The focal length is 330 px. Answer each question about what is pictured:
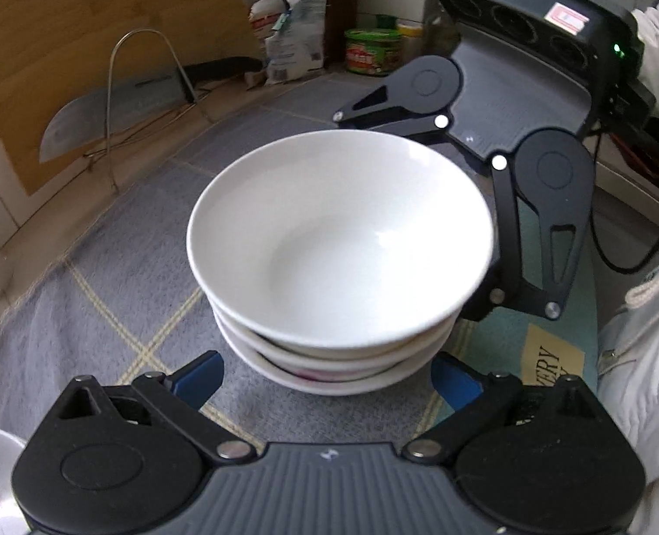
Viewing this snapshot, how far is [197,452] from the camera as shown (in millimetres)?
57

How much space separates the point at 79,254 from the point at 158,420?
0.21 meters

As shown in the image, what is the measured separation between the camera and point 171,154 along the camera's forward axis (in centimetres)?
30.5

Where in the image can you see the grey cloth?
(128, 264)

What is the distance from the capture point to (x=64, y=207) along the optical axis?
0.867 ft

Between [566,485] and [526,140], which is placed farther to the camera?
[526,140]

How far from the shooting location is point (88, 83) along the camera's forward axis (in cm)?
20.9

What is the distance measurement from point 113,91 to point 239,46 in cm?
19.9

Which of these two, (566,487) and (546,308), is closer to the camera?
(566,487)

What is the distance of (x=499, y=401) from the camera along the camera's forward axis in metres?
0.07

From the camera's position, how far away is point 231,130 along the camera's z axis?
0.33 meters

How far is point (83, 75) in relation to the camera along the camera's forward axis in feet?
0.67

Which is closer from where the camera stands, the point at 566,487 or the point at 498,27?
the point at 566,487

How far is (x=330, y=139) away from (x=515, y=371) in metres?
0.16

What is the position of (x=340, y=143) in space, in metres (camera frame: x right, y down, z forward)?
(0.005, -0.057, 0.143)

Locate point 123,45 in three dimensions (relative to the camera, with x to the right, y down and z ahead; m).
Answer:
(-0.212, -0.234, 0.226)

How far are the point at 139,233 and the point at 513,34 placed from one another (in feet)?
0.88

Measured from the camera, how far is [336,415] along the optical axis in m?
0.14
